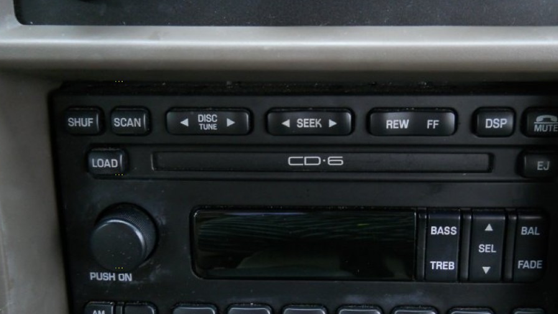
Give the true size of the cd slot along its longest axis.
Estimated 12.6cm.
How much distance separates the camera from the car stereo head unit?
The car stereo head unit sits about 33.6cm away.
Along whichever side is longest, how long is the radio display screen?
8.5cm or so.
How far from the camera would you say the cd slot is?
Around 33.0cm.
